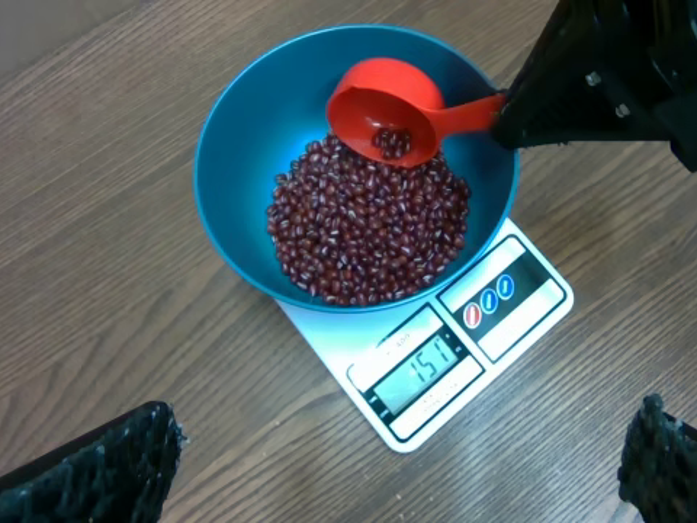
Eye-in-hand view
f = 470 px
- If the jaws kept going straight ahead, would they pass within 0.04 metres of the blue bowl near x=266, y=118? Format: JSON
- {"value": false}
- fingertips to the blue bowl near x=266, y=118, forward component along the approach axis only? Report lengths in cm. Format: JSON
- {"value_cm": 21.9}
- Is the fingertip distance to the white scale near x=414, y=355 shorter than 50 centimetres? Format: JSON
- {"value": true}
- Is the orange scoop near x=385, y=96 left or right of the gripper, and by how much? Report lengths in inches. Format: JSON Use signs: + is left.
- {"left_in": 0.4}
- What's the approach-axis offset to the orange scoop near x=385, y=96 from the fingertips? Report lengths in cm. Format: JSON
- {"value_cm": 18.3}
